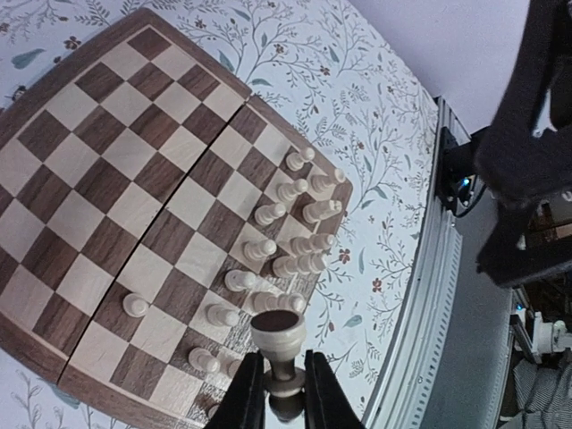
Input: Farther one, pixel (299, 285) or the chessman near (280, 334)?
Output: Pixel (299, 285)
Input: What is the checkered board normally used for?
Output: Playing chess
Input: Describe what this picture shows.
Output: A dark gripper holds a chess piece above a brown and cream chessboard with light-coloured pieces, set on a white cloth with a leafy floral pattern.
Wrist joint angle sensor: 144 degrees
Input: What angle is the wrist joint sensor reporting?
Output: 144 degrees
